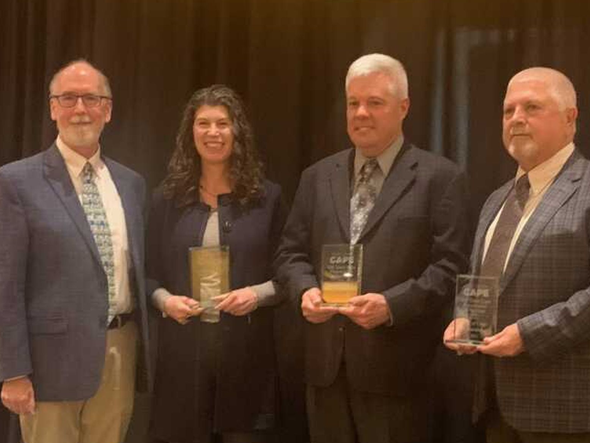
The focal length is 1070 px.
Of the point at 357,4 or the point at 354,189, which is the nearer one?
the point at 354,189

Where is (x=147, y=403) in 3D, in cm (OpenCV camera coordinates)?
(-50, 62, 362)

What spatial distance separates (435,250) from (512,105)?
0.45m

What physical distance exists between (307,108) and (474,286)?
1.24m

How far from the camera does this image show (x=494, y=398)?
8.55 ft

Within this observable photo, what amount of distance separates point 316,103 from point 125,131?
67cm

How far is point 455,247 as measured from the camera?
277cm

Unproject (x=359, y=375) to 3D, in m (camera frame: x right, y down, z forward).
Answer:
(0.17, 0.40, 2.74)

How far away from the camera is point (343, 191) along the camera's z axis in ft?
9.43

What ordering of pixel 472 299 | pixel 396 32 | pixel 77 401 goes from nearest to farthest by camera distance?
pixel 472 299, pixel 77 401, pixel 396 32

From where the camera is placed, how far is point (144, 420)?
3623 mm

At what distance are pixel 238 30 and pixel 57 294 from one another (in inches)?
46.2

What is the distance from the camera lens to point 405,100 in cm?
284

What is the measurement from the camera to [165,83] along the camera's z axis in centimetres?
365

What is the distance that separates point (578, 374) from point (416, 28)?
140 centimetres

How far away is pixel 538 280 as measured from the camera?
247cm

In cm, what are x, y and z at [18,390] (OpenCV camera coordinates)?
(-74, 45, 285)

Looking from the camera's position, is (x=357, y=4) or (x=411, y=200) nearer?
(x=411, y=200)

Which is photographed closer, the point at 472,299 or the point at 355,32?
the point at 472,299

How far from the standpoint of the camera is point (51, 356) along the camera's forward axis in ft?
9.43

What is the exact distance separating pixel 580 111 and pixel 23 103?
1892mm

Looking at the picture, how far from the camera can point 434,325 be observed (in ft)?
9.30

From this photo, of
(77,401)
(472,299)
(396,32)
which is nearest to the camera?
(472,299)
